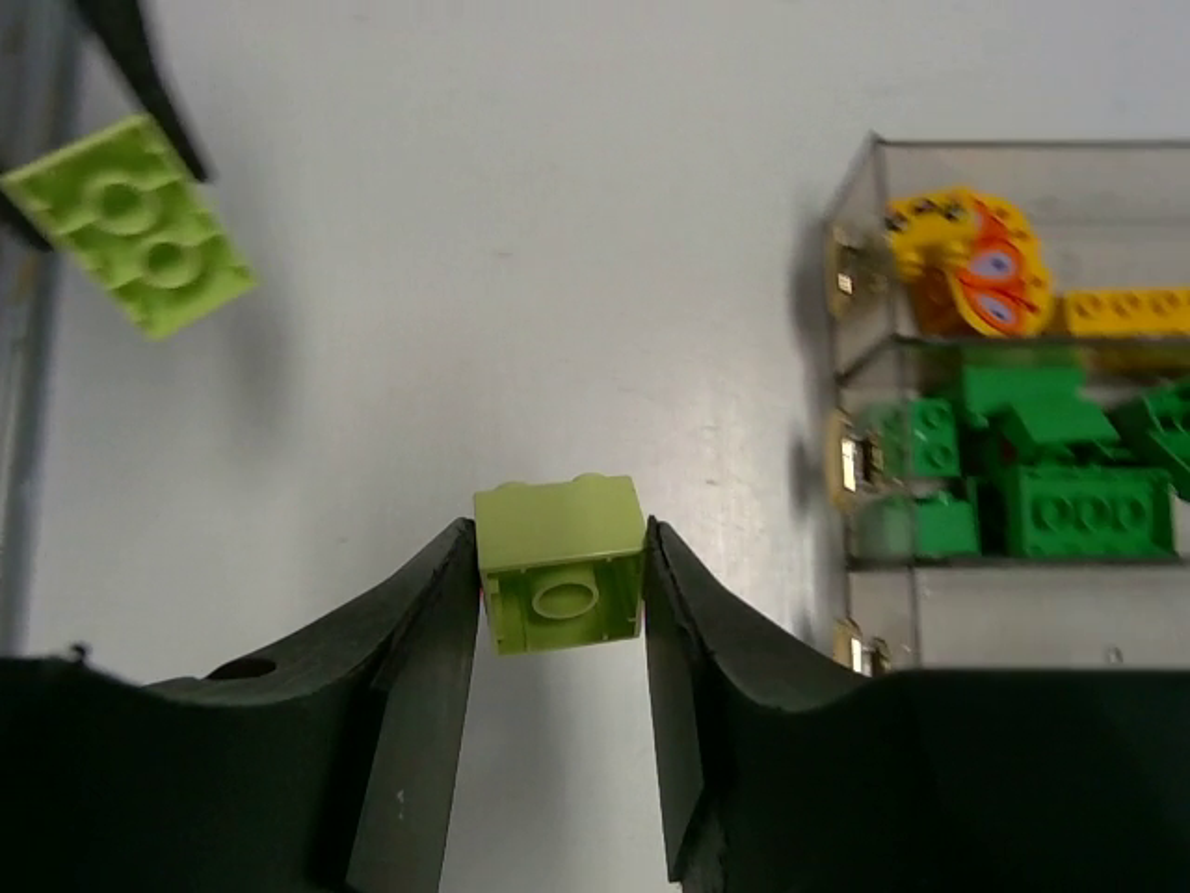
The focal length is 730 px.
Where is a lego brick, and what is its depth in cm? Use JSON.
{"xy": [1064, 512], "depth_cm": 26.6}
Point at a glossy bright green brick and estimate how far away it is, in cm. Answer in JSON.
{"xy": [114, 199], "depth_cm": 16.6}
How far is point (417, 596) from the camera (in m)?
0.100
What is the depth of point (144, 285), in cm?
17.8
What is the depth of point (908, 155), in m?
0.276
